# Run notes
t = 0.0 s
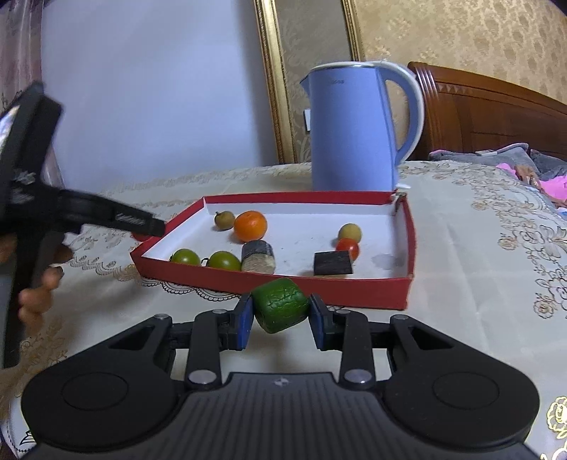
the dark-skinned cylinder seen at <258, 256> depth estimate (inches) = 10.1
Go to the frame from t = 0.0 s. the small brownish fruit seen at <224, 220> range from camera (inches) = 14.8
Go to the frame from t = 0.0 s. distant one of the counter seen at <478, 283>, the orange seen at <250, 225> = orange
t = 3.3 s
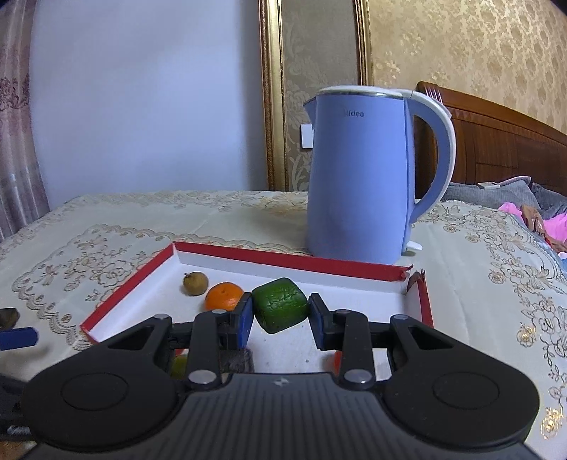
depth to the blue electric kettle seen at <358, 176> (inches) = 11.8
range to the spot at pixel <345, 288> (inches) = 11.7
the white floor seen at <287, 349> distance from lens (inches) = 9.0
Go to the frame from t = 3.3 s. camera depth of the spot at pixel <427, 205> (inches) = 12.3
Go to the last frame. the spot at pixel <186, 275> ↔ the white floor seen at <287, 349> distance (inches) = 5.8
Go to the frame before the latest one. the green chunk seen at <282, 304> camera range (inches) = 5.1
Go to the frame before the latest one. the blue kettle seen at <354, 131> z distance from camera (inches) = 14.6
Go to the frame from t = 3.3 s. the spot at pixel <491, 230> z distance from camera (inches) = 16.1
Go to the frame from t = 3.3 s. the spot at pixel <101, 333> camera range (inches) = 8.8
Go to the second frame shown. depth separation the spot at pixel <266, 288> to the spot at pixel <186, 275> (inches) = 6.2
